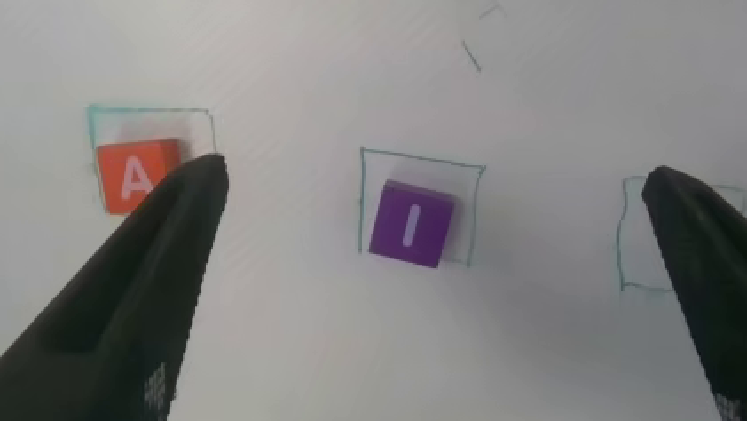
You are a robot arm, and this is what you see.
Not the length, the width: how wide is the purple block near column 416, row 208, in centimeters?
About 3.0 centimeters.

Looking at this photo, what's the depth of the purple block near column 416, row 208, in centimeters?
Close to 23.5 centimeters.

